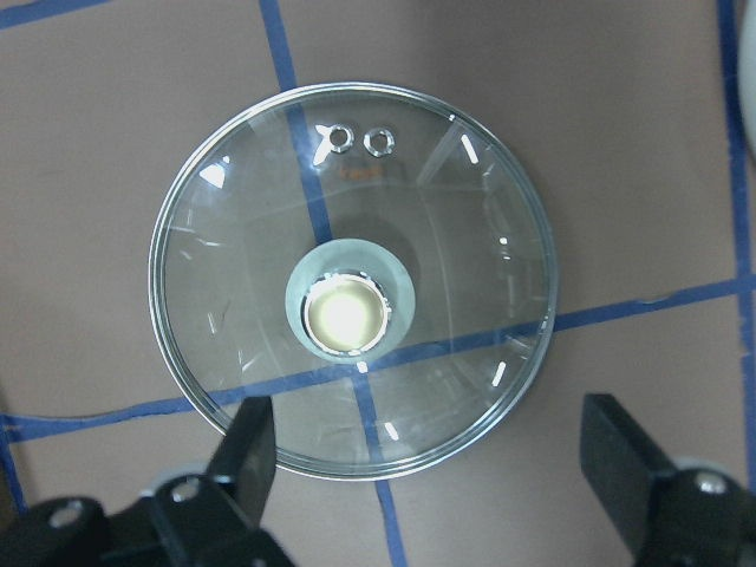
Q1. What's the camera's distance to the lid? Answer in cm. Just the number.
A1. 28.8

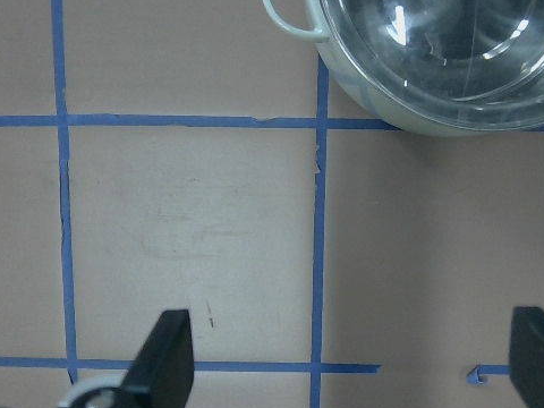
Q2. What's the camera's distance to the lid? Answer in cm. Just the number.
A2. 41.8

